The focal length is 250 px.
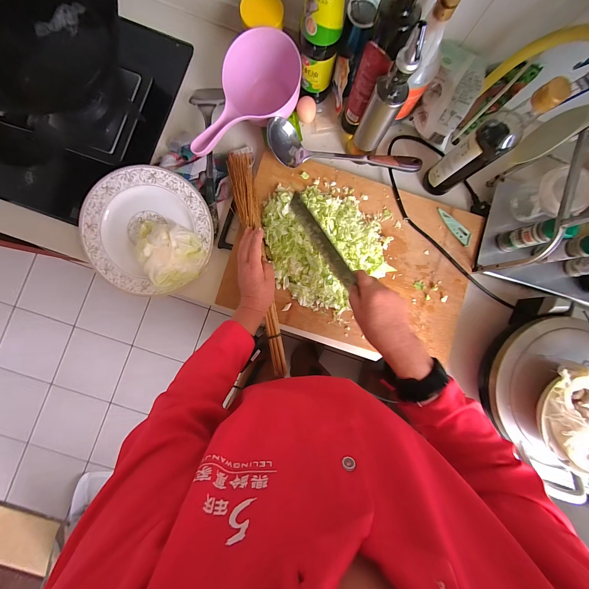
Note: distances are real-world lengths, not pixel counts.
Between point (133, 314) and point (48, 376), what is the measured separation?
0.565 meters

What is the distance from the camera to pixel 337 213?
0.497 metres

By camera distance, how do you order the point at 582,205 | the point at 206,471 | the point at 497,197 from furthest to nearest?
the point at 497,197 > the point at 582,205 > the point at 206,471

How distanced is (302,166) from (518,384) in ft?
1.903

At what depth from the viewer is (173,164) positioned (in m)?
0.498

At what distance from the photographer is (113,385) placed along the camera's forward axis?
50.61 inches

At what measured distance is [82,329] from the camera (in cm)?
127.7

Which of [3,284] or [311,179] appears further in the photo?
[3,284]

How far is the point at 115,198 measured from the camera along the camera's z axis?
488mm

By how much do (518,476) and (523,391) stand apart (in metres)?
0.240

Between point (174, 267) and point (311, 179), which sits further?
point (311, 179)

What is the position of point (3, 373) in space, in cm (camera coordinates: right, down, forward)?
(-147.8, 40.1, 126.7)

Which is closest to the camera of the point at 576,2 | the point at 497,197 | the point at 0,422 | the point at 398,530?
the point at 398,530

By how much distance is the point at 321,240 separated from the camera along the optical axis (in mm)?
404

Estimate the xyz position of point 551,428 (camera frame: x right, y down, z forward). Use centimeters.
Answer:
(44.2, 23.0, 42.9)

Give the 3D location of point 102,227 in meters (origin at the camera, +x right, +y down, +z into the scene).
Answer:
(-0.378, -0.131, 0.491)

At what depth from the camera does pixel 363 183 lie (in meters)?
0.525

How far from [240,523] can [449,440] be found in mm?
257

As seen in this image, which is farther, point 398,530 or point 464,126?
point 464,126

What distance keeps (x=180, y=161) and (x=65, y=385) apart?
141.4cm

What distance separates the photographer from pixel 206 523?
174mm

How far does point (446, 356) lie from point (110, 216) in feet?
2.388

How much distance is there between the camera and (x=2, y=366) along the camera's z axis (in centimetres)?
126.4
